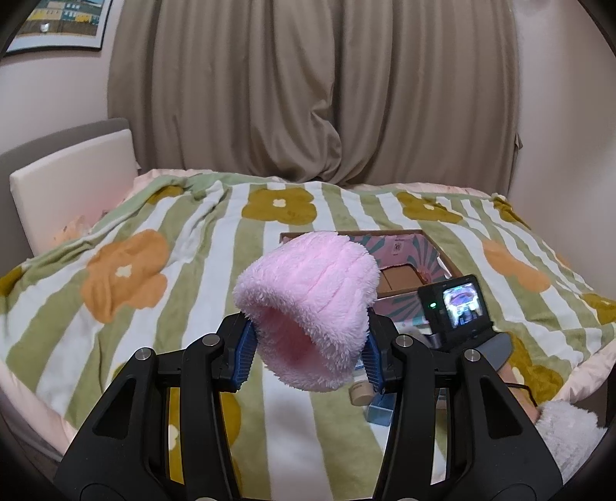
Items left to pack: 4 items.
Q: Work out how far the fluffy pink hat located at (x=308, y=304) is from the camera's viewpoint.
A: 8.2 centimetres
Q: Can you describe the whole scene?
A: The photo shows a bedroom with a bed covered by a green and white striped duvet with big flowers on it. A black gripper is in front with a fluffy pink item between its fingers, and an open box and some small items sit on the bed. Long grey-brown curtains hang behind the bed.
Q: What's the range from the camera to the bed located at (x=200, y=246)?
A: 57.5 centimetres
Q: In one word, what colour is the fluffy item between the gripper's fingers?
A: Pink
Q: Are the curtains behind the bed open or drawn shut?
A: Drawn shut
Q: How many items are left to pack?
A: There are 4 items left to pack.
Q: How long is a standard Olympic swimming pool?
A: A standard Olympic swimming pool is 50 metres long.
